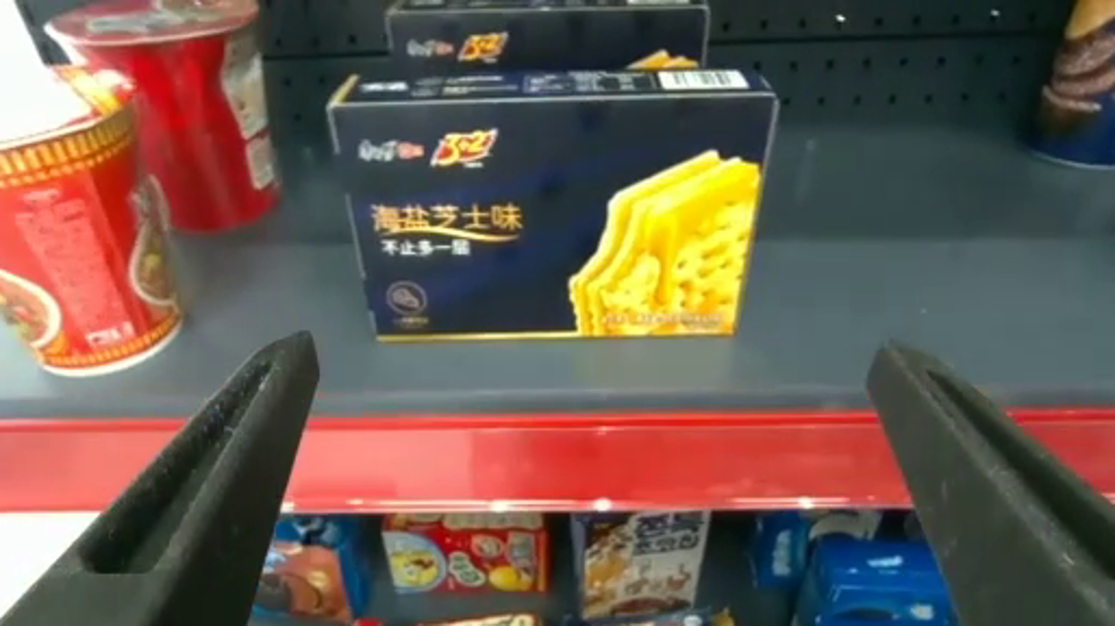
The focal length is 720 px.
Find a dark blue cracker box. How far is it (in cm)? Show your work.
Position in the image: (555, 207)
Edge pixels: (347, 209), (758, 202)
Size in pixels = sqrt((758 - 347)^2 + (209 - 202)^2) = 411 px
True size ≈ 15.8 cm
Depth = focal length * true size / size in pixels = 720 * 15.8 / 411 = 27.7 cm
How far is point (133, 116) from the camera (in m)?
0.284
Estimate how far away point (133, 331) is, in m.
0.318
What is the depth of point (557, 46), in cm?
35.5
